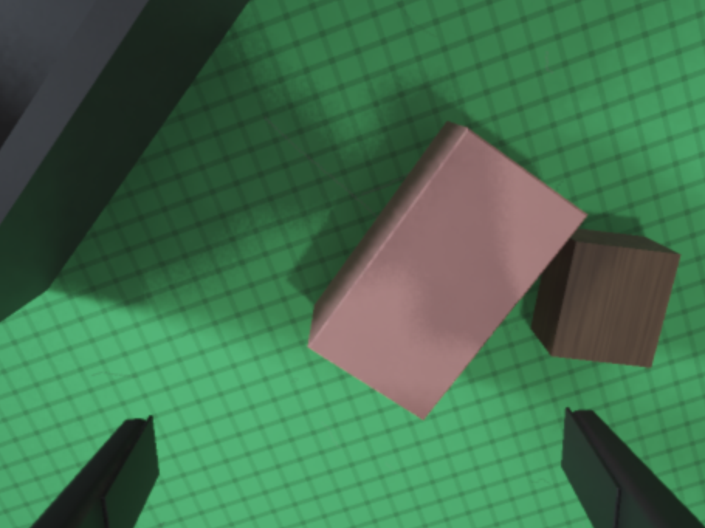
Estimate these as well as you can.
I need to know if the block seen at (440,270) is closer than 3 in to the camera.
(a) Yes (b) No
(b) No
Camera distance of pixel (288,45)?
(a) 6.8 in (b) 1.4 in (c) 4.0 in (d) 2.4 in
(a) 6.8 in
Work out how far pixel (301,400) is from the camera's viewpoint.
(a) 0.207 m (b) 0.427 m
(a) 0.207 m
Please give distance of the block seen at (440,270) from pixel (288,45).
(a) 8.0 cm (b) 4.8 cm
(a) 8.0 cm
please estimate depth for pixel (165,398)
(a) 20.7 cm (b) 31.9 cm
(a) 20.7 cm
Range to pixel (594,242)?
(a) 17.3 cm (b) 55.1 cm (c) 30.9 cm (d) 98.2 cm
(a) 17.3 cm
